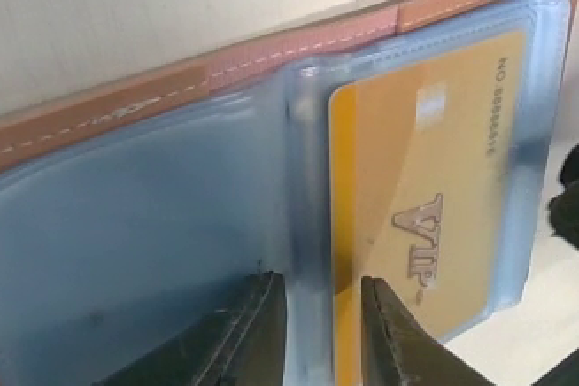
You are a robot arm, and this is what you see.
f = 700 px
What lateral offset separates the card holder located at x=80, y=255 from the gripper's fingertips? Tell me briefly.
Best guess: 38 mm to the left.
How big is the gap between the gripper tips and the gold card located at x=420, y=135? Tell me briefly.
About 39 mm from the gold card located at x=420, y=135.
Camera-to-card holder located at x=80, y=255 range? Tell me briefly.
About 114 mm.
